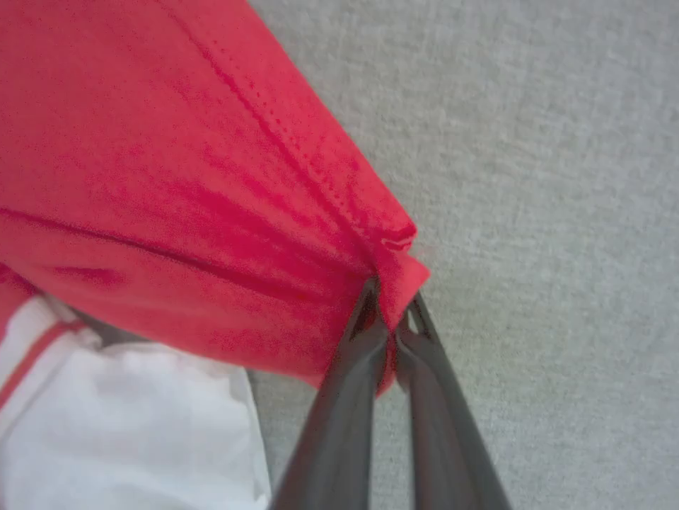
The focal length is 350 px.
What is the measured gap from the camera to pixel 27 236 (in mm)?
98

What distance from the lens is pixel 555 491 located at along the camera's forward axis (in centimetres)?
13.2

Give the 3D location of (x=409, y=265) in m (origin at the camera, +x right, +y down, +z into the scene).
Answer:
(0.020, 0.003, 0.095)

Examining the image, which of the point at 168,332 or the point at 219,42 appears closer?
the point at 219,42

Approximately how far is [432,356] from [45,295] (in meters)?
0.112

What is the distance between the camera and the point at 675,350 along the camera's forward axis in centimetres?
11.5

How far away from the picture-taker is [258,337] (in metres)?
0.108

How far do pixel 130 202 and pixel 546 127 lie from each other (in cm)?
11.7

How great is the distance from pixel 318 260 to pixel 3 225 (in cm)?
8.4

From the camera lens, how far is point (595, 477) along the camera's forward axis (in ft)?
0.428

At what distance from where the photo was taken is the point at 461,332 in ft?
0.361

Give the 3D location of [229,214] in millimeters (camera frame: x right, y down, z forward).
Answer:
(-29, -11, 98)

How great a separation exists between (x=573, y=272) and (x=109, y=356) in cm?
14.7

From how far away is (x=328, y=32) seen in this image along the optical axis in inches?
3.51

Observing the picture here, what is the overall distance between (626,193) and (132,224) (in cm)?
14.6

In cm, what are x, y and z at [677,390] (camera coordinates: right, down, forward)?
(13.1, 5.3, 11.9)

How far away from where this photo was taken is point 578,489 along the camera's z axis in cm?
13.3

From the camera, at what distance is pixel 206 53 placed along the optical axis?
0.287ft

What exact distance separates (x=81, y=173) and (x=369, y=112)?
7.6 cm

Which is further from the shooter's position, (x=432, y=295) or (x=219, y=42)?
(x=432, y=295)
